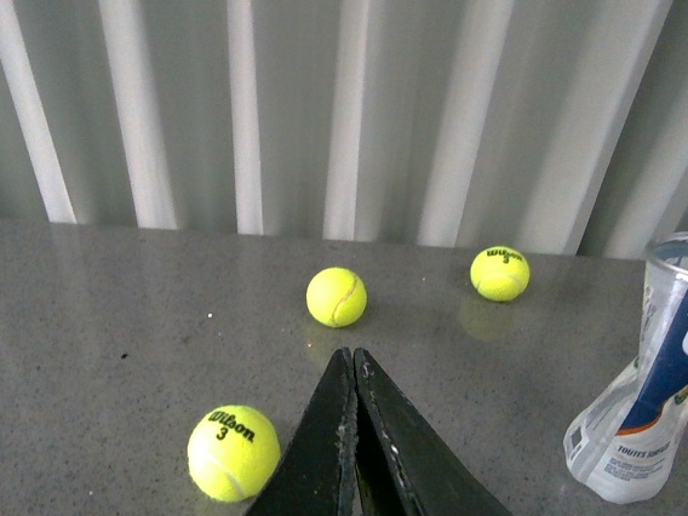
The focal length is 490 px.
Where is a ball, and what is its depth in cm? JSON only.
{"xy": [234, 453], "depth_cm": 33.2}
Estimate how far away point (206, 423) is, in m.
0.35
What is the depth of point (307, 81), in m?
0.62
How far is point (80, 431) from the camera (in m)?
0.41
